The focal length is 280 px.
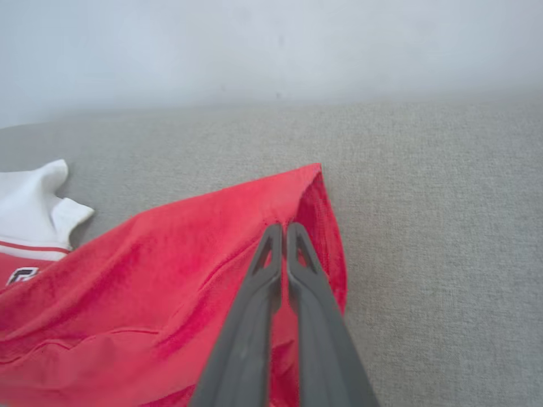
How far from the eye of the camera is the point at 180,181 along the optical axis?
27.1 cm

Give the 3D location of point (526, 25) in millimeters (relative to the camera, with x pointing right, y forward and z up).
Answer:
(285, 288, 202)

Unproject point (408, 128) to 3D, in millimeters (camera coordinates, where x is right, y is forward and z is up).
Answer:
(122, 244, 68)

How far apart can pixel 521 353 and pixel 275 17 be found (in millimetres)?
403

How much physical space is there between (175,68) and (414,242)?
16.71 inches

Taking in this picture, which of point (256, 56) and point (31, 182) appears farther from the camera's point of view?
point (256, 56)

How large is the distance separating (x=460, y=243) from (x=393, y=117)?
136 mm

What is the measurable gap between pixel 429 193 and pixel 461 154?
4.9 centimetres

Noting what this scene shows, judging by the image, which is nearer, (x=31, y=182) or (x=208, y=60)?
(x=31, y=182)

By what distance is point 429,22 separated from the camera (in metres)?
0.314

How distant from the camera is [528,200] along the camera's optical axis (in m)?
0.180

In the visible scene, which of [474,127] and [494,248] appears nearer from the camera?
[494,248]

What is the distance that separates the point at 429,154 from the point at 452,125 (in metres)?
0.043

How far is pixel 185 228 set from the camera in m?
0.200

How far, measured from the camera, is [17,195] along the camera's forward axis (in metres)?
0.277

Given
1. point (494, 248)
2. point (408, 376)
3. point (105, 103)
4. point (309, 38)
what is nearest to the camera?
point (408, 376)

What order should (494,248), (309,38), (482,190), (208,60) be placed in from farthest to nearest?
(208,60) → (309,38) → (482,190) → (494,248)

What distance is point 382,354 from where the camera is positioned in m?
0.154

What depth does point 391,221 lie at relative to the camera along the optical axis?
0.196m

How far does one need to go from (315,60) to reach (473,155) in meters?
0.254

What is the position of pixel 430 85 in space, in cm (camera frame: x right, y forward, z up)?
(21.9, 37.5, 16.4)

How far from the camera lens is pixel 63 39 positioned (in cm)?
43.6

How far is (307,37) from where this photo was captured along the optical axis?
1.188 feet
